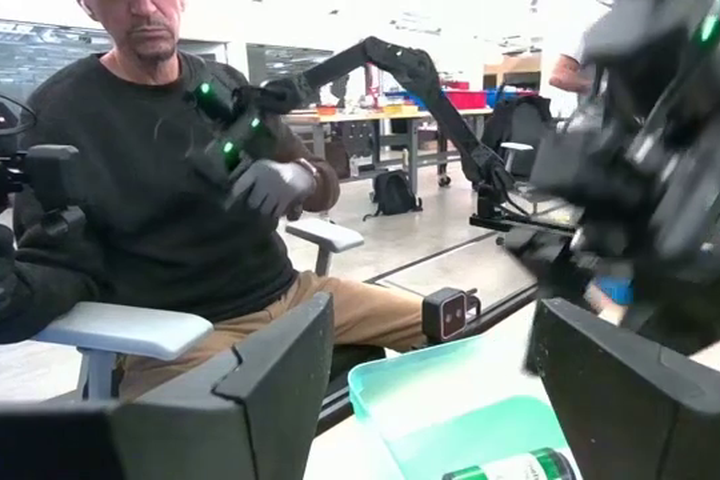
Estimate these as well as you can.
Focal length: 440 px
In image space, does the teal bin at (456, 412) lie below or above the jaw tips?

below

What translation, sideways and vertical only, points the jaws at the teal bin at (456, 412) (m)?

0.039 m to the right; 0.207 m down

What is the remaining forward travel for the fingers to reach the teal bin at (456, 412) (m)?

0.189 m

